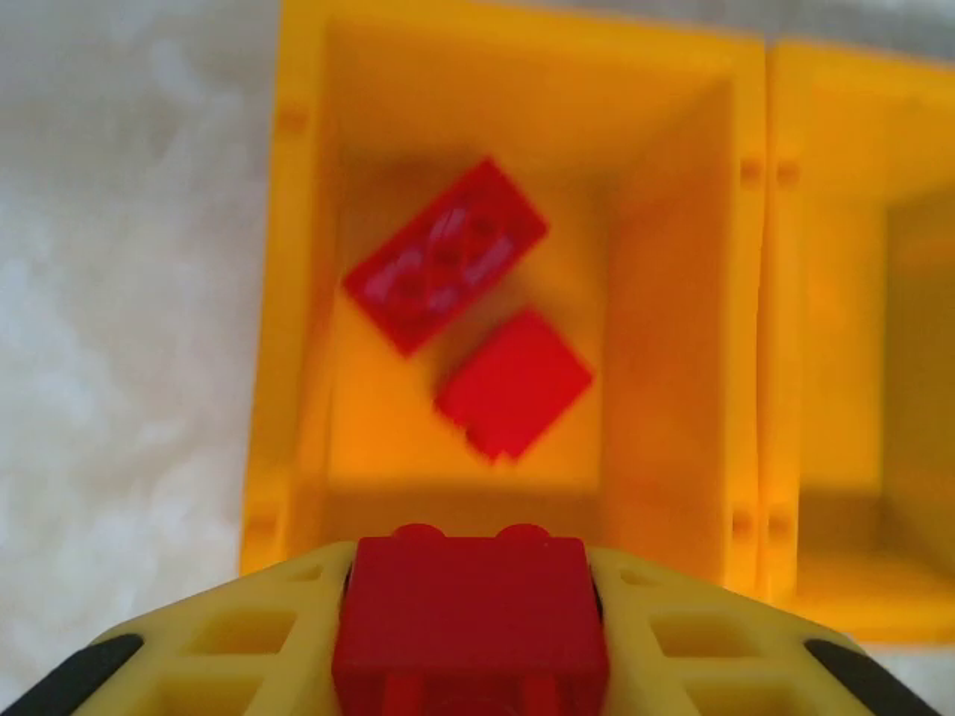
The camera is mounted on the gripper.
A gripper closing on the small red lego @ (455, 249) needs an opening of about three centimetres.
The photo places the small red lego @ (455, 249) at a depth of nineteen centimetres.
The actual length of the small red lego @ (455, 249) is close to six centimetres.
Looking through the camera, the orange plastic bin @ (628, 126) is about seventeen centimetres away.
